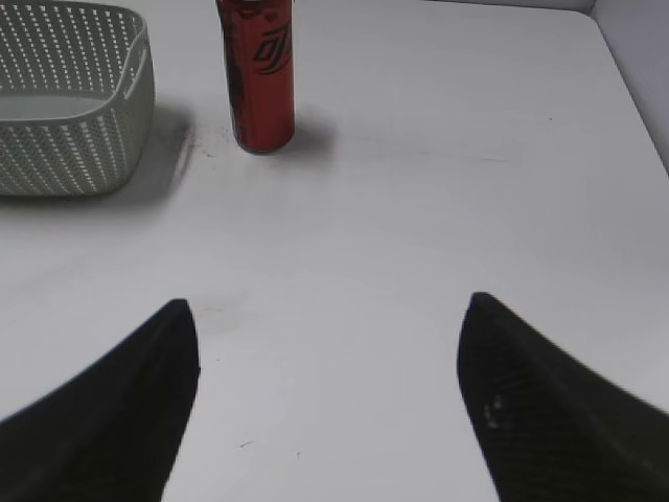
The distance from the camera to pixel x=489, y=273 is 38.4 centimeters.
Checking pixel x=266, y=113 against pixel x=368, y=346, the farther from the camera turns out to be pixel x=266, y=113.
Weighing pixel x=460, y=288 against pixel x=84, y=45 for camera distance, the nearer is pixel x=460, y=288.
